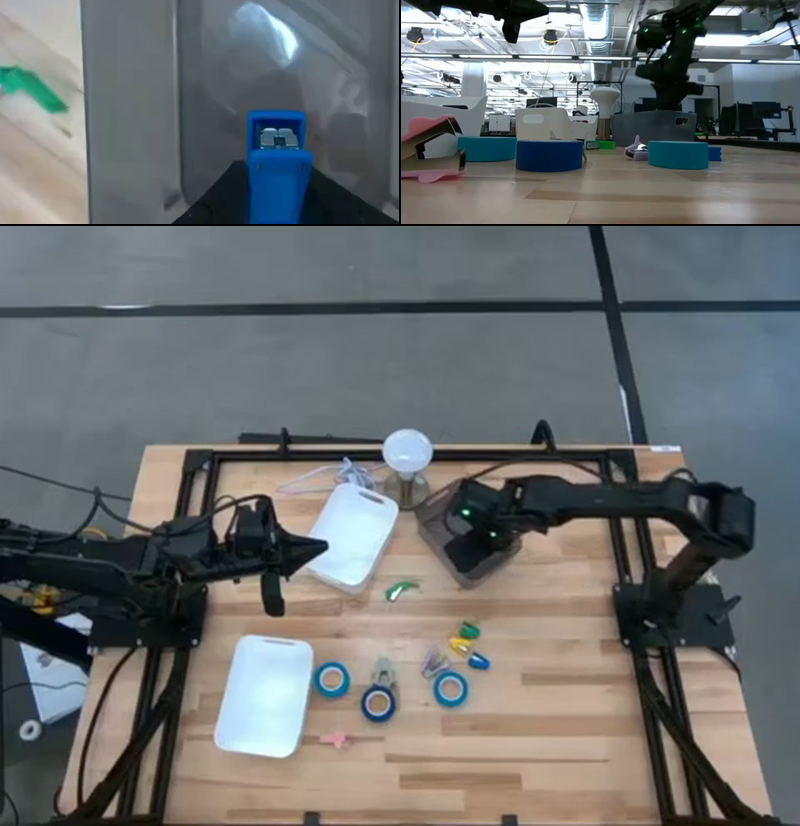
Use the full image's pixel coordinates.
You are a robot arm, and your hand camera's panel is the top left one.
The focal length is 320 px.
The Euclidean distance from the gripper fingertips to the small blue stapler at (276,154) is 1.0 in.
